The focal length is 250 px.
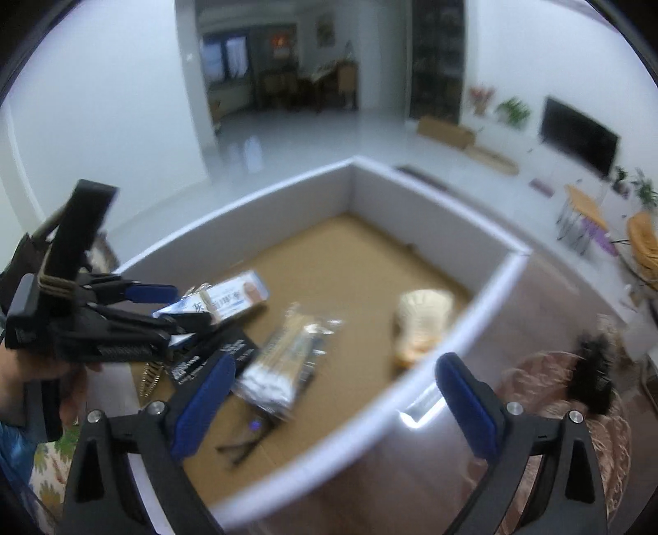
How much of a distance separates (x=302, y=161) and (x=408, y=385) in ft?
7.458

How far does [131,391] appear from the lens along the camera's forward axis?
8.81 inches

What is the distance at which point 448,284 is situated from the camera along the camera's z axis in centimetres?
32.2

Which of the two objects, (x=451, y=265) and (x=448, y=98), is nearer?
(x=451, y=265)

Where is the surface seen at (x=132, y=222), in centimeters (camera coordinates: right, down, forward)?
(-167.1, -50.3, 156.9)

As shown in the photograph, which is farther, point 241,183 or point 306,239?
point 241,183

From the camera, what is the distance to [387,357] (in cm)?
25.9

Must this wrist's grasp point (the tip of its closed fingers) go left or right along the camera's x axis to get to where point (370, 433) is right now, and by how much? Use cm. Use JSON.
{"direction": "right", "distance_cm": 2.0}

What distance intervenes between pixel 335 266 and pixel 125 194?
6.757 feet

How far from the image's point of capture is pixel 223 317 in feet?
0.816

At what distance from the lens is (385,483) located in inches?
6.87

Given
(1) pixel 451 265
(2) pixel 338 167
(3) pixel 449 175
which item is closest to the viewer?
(1) pixel 451 265

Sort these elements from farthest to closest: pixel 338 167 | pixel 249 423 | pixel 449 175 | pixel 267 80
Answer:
pixel 267 80
pixel 449 175
pixel 338 167
pixel 249 423

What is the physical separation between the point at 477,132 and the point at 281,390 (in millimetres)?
3124

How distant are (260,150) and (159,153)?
3.949ft

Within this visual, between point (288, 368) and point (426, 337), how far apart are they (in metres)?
0.131

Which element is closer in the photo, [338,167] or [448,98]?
[338,167]

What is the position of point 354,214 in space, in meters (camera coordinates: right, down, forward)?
(0.036, -0.122, 0.434)

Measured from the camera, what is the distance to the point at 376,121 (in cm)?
309.3

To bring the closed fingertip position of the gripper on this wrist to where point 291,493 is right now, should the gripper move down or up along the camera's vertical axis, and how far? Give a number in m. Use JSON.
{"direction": "down", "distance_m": 0.080}

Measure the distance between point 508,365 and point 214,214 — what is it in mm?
421

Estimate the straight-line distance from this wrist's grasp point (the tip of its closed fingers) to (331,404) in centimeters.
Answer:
12.9

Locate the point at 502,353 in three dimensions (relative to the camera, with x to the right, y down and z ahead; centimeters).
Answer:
(20.6, 8.6, 25.2)

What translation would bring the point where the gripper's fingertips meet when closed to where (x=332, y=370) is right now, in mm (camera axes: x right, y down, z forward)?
(-3, 53, 124)

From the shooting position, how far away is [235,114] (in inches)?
140.65

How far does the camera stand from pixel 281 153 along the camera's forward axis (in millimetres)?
2263

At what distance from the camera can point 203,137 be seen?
2466mm
